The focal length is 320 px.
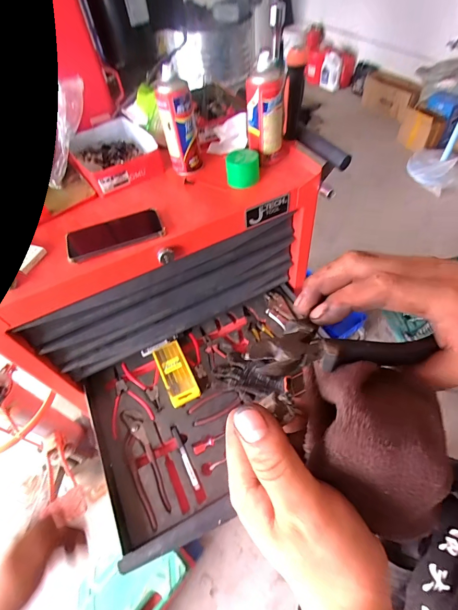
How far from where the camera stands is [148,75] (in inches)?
33.06

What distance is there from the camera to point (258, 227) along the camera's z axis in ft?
2.069

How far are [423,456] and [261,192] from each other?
0.544 m

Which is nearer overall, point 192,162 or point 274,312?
point 192,162

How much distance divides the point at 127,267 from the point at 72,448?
0.891 metres

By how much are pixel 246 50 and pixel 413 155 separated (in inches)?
55.66

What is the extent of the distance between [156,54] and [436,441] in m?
1.016

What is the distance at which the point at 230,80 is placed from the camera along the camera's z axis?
6.729 ft

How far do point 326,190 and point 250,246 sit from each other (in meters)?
0.187

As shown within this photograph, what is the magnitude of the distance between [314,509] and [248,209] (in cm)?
51.4

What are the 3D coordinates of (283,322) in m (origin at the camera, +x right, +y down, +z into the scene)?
(0.144, 0.046, 0.835)

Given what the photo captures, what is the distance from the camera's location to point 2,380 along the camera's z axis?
87.2 cm

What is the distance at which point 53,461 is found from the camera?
1.086 m

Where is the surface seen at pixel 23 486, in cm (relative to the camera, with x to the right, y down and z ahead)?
(-83.0, 73.3, 127.6)

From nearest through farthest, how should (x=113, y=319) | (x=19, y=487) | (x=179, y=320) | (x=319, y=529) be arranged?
(x=319, y=529), (x=113, y=319), (x=179, y=320), (x=19, y=487)

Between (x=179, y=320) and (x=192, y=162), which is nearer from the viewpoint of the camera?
(x=192, y=162)

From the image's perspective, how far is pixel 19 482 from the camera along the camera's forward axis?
1280 millimetres

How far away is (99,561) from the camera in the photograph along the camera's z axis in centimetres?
95.4

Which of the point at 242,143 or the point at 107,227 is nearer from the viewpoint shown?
the point at 107,227

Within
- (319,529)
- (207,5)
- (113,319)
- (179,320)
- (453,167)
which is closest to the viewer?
(319,529)

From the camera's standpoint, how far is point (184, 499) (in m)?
0.614

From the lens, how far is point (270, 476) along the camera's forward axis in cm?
15.6

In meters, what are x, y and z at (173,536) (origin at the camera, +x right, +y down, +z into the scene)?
(-0.098, 0.409, 0.559)
